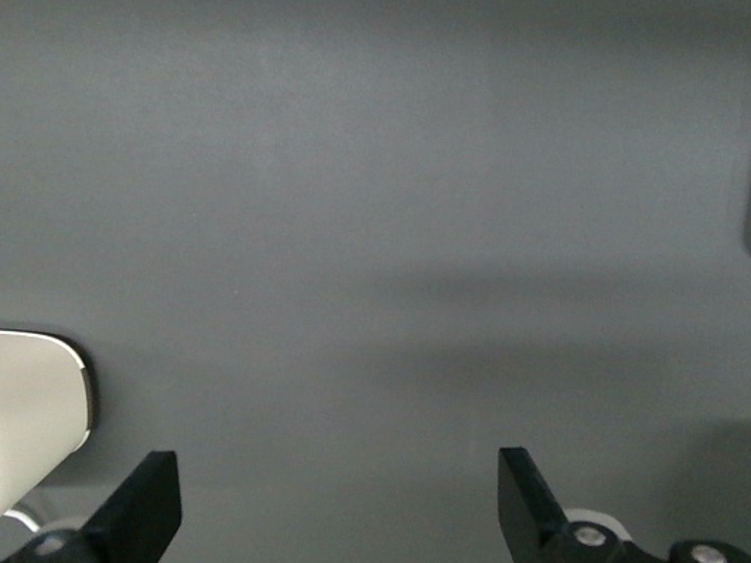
Q: How far does the white power adapter at x=4, y=395 lie from the point of view of this shot?
A: 0.458m
Q: how far left-right is the white power adapter at x=4, y=395 relative to the hand
A: 0.302m left
